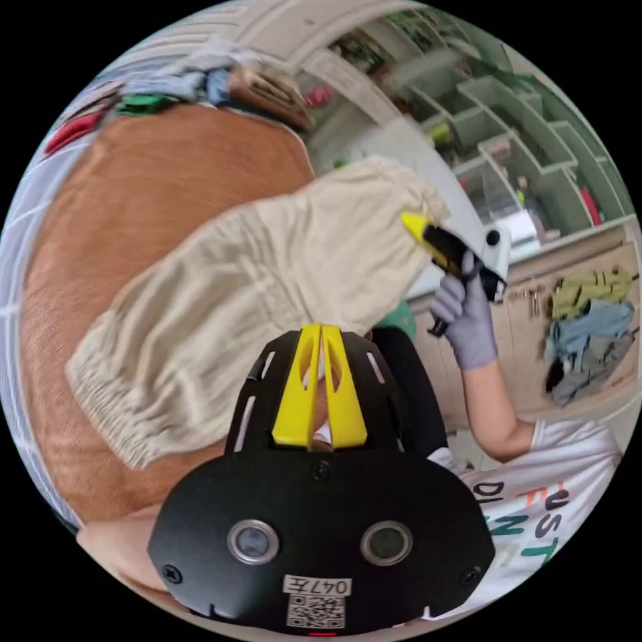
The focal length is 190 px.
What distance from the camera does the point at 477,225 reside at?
915 mm

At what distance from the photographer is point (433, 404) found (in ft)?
1.33

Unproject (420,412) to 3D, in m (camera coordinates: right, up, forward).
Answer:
(0.233, -0.207, 0.390)

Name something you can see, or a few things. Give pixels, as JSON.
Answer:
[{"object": "shelves", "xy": [514, 144]}]

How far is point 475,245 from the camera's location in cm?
96.2

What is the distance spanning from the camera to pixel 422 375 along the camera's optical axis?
0.46 metres

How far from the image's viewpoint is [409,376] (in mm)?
444

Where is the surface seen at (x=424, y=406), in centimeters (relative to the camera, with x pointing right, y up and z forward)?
(24.7, -19.8, 39.7)

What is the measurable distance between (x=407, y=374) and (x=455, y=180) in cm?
148.0

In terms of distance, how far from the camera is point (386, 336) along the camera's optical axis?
0.53 metres

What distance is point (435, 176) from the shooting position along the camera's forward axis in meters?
1.01

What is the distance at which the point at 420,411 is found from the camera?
391 mm
